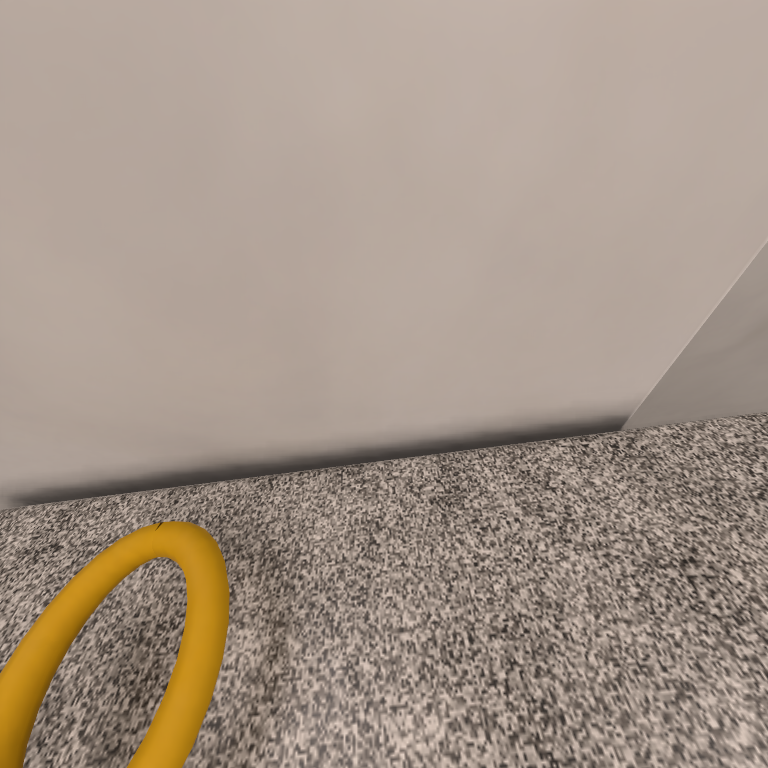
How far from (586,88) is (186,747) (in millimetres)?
413

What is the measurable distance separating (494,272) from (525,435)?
24.1 cm

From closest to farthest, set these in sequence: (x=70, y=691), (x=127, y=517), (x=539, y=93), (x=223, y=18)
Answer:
(x=223, y=18), (x=539, y=93), (x=70, y=691), (x=127, y=517)

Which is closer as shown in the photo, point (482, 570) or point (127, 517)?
point (482, 570)

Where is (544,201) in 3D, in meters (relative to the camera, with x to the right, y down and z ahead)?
(0.101, -0.115, 0.190)

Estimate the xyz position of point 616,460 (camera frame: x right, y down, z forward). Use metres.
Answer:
(0.250, 0.082, 0.325)

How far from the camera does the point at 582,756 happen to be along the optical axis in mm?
195

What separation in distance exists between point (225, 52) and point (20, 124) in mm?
110

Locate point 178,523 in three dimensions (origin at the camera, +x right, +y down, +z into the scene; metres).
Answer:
(-0.171, 0.116, 0.251)

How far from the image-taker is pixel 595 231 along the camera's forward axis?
206mm

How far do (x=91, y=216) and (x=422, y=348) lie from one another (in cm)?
23.6

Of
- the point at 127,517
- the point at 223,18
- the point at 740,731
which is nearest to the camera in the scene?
the point at 223,18

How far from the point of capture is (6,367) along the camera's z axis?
0.824 feet

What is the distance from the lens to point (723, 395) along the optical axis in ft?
3.737

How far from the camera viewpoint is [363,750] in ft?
0.681

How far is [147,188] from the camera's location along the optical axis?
17.0 centimetres

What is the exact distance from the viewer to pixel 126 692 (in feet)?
0.798

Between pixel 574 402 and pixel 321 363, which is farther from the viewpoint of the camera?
pixel 574 402

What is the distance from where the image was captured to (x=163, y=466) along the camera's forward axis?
1.231 ft

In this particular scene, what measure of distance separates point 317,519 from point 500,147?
0.342 m

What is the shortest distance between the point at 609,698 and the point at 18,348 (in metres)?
0.511

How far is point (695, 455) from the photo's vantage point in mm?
319

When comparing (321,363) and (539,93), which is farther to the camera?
(321,363)
